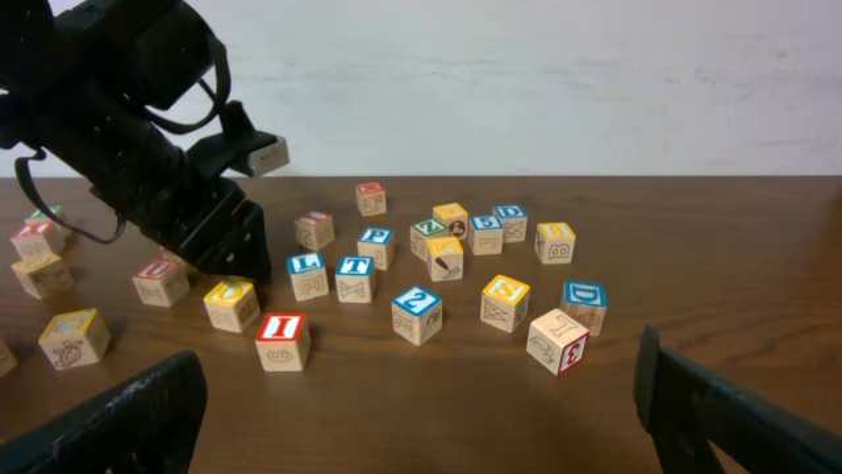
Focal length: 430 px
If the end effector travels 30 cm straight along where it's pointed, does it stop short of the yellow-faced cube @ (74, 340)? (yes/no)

No

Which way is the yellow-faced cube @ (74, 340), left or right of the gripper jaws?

left

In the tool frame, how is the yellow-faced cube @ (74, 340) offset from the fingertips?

Left 25.2 cm, down 12.8 cm and forward 17.6 cm

